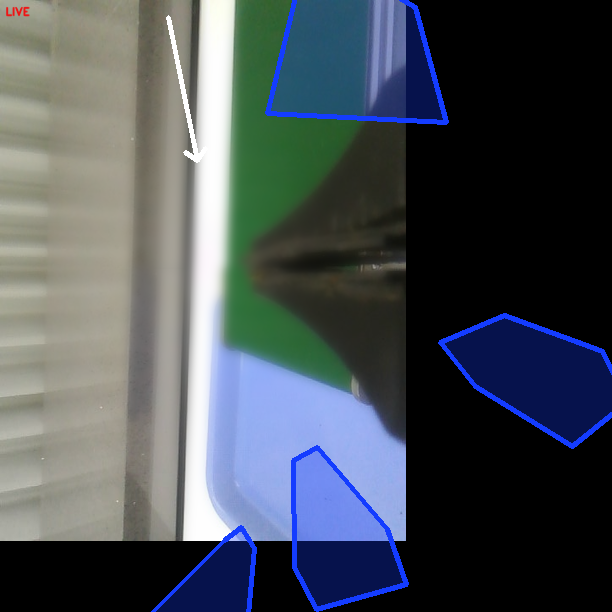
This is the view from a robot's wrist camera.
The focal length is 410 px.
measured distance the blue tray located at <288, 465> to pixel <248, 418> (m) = 0.068
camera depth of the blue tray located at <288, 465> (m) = 0.404
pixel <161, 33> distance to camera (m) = 0.559
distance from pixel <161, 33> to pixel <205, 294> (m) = 0.354
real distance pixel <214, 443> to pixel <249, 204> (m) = 0.272
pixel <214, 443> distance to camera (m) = 0.467
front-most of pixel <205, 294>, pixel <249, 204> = pixel <249, 204>
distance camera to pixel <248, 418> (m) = 0.459
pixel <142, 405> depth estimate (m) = 0.553
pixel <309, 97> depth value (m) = 0.309
